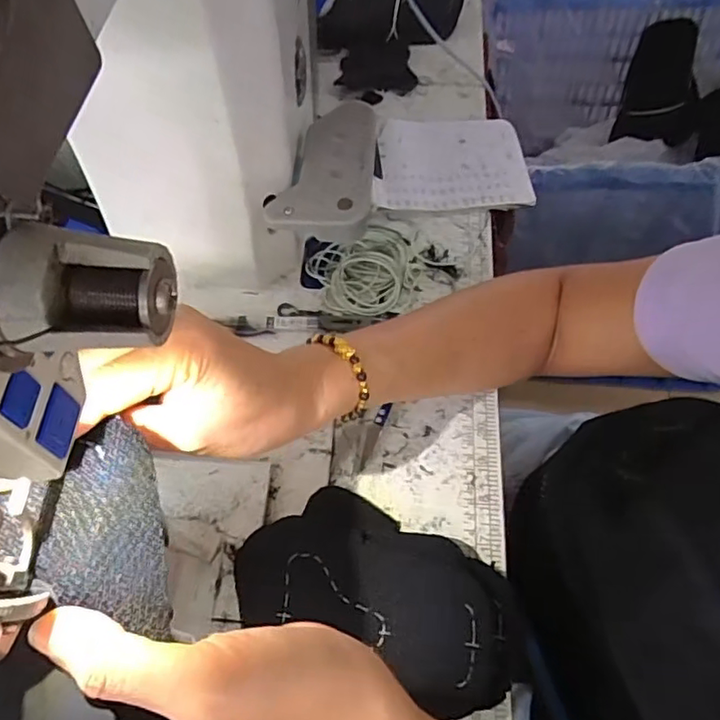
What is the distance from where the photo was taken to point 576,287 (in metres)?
0.380

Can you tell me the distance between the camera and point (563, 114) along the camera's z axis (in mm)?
1004

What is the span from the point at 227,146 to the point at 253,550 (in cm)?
24.5

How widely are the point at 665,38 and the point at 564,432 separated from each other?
651 mm

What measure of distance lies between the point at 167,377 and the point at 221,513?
17.9 centimetres

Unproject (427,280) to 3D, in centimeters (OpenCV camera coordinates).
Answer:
(5.4, -6.4, 46.4)

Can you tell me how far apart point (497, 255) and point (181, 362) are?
0.372 meters

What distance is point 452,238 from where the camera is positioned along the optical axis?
48.1 centimetres

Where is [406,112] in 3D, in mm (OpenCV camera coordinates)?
(44, -233, 546)

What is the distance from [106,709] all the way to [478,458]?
0.274 meters

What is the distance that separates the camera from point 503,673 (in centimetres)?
32.4

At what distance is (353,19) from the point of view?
0.585 meters

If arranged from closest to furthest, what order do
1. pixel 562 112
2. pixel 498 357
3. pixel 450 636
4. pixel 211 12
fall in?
pixel 211 12 < pixel 450 636 < pixel 498 357 < pixel 562 112

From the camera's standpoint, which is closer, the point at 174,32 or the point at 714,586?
the point at 714,586

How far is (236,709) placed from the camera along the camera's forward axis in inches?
6.95

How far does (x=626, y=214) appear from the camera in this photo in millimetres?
718

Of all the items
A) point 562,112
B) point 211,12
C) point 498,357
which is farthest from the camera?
point 562,112

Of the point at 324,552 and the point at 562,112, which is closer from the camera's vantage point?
the point at 324,552

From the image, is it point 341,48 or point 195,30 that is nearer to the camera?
point 195,30

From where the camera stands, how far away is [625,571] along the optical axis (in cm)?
31.2

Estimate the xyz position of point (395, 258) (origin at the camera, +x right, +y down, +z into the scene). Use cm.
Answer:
(2.9, -8.3, 47.4)

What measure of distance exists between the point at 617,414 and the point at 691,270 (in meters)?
0.199

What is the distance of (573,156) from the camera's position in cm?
92.6
